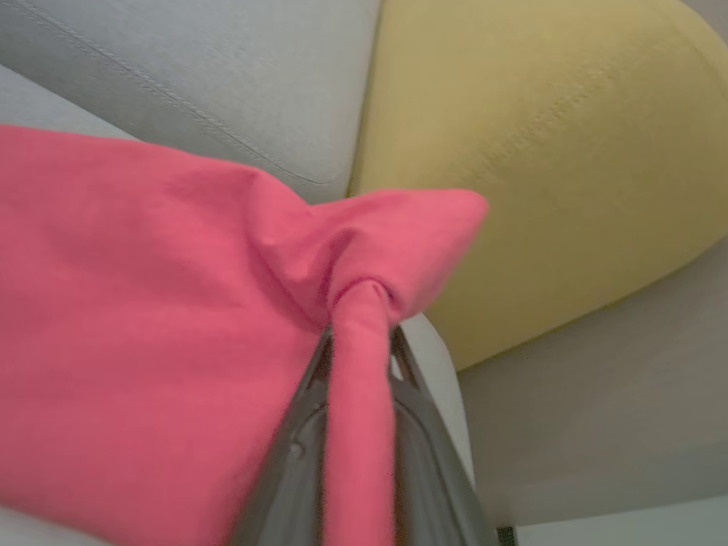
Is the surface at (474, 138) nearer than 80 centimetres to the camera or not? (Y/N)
Y
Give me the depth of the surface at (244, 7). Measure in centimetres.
52.1
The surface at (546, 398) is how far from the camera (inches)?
21.0
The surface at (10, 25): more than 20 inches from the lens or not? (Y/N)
N
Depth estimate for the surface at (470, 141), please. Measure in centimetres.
41.8
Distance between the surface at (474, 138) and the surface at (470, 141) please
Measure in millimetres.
5
